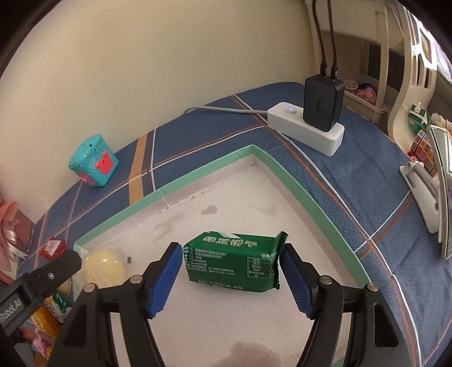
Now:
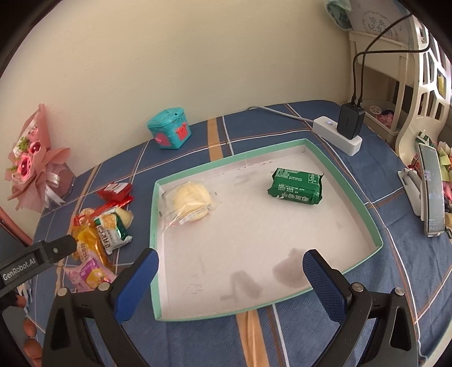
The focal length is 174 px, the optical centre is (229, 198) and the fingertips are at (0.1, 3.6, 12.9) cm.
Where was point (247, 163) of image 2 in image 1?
[169, 202]
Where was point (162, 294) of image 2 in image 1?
out of view
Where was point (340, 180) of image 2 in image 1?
[314, 212]
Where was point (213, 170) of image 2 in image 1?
[127, 221]
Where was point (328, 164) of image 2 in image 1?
[291, 185]
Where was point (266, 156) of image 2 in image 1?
[195, 186]
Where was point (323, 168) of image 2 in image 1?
[286, 191]
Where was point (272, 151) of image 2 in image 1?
[203, 176]
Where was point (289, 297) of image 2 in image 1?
out of view
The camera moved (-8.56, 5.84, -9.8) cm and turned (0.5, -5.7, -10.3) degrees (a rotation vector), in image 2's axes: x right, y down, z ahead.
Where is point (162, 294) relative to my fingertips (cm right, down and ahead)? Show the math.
Match in image 1: out of view, so can't triangulate
Depth by eye ≈ 18.8 cm
Right of the camera ≈ -8.7 cm
Down from the camera ≈ 12.4 cm
Offset = (right, down, depth) − fingertips = (-8.7, 12.4, 18.8) − (0.1, 3.6, 12.9) = (-8.8, 8.8, 5.9) cm
Between the fingers? no
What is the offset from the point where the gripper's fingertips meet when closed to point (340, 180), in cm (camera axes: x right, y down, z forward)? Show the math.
Match in image 1: (314, 212)
Lens distortion: too large to triangulate
Depth by eye ≈ 22.8 cm
Right of the camera ≈ 17.3 cm
Down from the camera ≈ -2.8 cm
Offset = (right, down, depth) − fingertips = (17.3, -2.8, 22.8) − (0.1, 3.6, 12.9) = (17.2, -6.4, 9.9) cm
Between the fingers? no
